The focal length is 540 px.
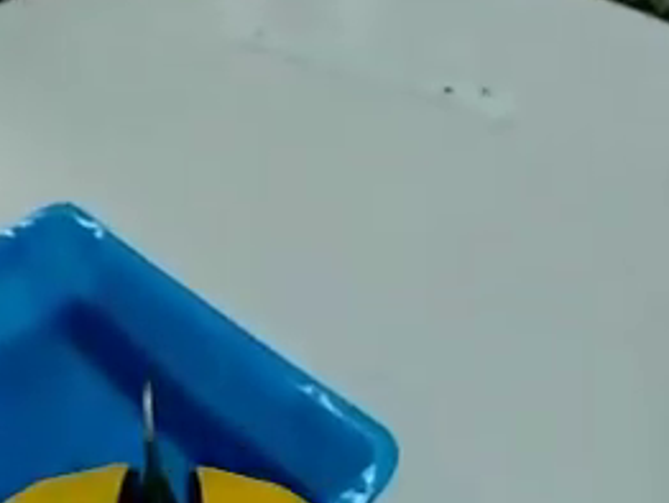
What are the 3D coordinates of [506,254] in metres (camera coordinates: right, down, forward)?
(0.094, 0.003, 0.280)

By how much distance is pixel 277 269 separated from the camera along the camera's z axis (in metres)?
0.259

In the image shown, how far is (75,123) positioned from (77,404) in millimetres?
247

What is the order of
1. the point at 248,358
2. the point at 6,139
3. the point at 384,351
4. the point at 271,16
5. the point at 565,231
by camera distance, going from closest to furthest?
the point at 248,358 → the point at 384,351 → the point at 565,231 → the point at 6,139 → the point at 271,16

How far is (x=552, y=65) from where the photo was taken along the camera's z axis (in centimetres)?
49.0

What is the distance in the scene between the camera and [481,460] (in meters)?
0.192

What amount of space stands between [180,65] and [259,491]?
419 millimetres

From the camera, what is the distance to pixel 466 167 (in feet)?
1.109

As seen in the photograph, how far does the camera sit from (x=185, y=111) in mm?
374

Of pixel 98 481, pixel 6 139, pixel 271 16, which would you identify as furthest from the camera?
pixel 271 16

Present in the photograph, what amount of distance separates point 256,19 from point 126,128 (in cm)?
25.7

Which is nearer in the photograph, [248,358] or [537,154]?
[248,358]

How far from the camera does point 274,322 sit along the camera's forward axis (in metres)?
0.235

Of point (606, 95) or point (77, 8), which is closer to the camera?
point (606, 95)

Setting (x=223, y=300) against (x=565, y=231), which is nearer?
(x=223, y=300)

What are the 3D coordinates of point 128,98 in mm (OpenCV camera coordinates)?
(-158, -121, 389)

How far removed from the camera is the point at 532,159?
1.158 ft

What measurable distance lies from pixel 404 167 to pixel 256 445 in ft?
0.687

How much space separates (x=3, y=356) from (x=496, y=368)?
212mm

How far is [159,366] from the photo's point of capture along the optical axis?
0.654 feet

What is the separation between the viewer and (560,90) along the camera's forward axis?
1.462 feet

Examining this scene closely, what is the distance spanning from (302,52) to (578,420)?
0.385 meters

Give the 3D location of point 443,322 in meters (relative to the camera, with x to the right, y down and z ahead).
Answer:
(0.051, 0.032, 0.242)
